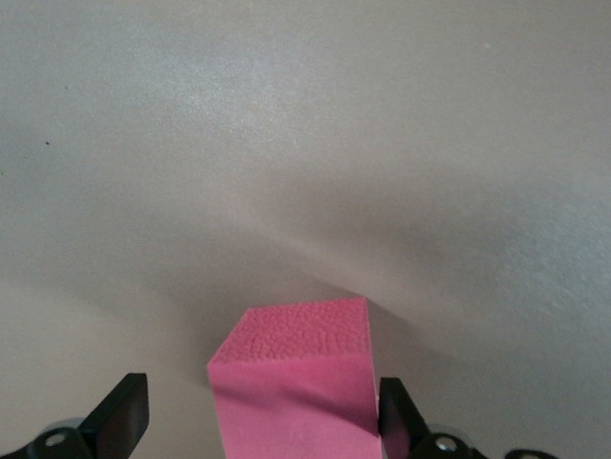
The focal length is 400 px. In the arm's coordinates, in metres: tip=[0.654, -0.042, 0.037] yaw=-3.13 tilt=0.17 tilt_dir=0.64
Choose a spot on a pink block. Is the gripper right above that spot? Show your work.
Pink block: pixel (291, 374)
Where the gripper would land: (264, 397)
Offset right in the picture ≈ 0.014 m
Offset up in the picture ≈ 0.023 m
Picture right, in the arm's axes = (cos(yaw), sin(yaw)) = (cos(-3.13), sin(-3.13)) = (-1.000, -0.012)
Picture up, in the arm's axes = (-sin(yaw), cos(yaw)) = (0.012, -1.000)
Move = offset right · picture right + offset up · picture up = 0.014 · (-1.000, -0.012) + 0.023 · (0.012, -1.000) = (-0.014, -0.023) m
New position = tip + move = (0.654, -0.042) + (-0.014, -0.023) = (0.640, -0.065) m
Length of the move = √((-0.014)² + (-0.023)²) = 0.027 m
Lined up (within 0.02 m)? 0.027 ≥ 0.02, so no
